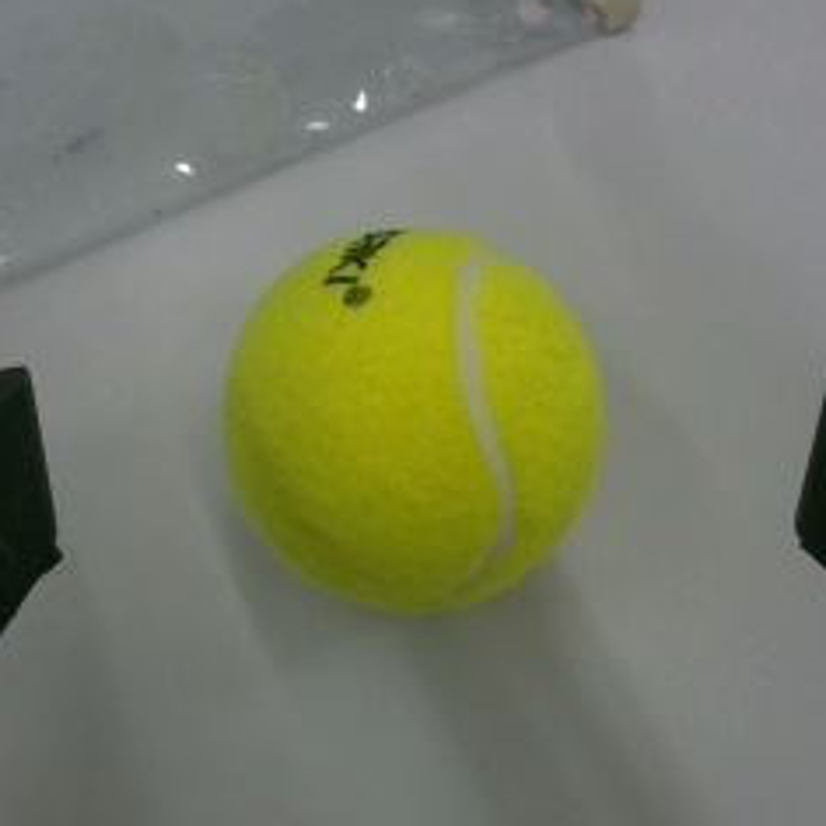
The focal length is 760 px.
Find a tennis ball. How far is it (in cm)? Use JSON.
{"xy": [414, 421], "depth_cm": 10.7}
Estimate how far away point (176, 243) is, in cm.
19.5
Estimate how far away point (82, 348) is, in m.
0.183
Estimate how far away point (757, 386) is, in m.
0.174
